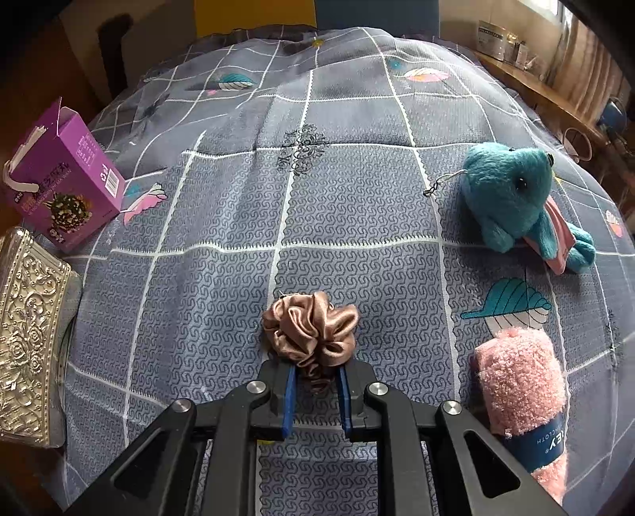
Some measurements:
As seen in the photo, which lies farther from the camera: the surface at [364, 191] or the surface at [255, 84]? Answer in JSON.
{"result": "surface at [255, 84]"}

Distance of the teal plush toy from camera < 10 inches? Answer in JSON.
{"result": true}

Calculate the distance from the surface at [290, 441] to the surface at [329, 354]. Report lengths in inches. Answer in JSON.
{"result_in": 2.3}

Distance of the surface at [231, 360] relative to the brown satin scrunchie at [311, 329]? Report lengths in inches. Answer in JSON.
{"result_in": 2.3}

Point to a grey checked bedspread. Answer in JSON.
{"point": [357, 198]}

